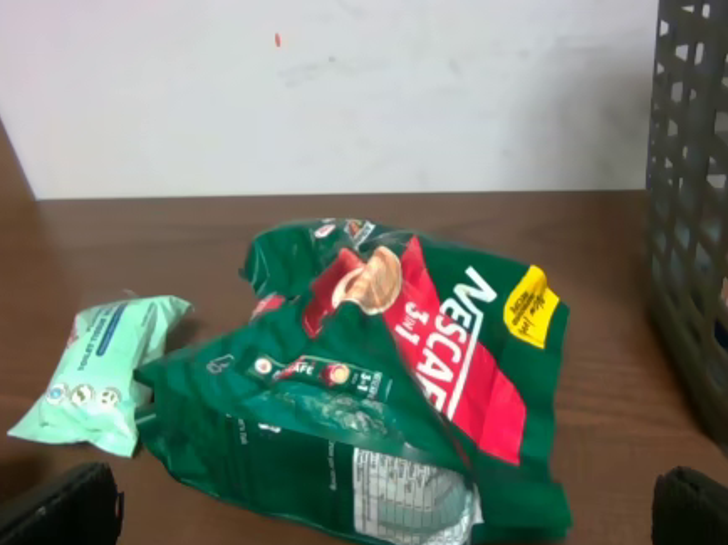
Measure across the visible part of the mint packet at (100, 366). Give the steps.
Physical span ≈ 9.9 cm
Endpoints: (71, 441), (128, 300)
Apparent span = sqrt((128 - 71)^2 + (441 - 300)^2) = 152 px
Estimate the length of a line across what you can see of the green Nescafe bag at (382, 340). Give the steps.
Physical span ≈ 17.7 cm
Endpoints: (329, 532), (413, 233)
Apparent span = sqrt((413 - 329)^2 + (532 - 233)^2) = 311 px
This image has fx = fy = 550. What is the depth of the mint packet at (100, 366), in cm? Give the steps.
Distance from the camera = focal length * physical span / apparent span = 550 * 9.9 / 152 = 35.8 cm
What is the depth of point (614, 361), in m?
0.363
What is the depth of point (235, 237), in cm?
55.8
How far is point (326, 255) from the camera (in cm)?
33.0
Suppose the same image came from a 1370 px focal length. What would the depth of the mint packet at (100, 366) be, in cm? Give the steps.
Distance from the camera = focal length * physical span / apparent span = 1370 * 9.9 / 152 = 89.2 cm
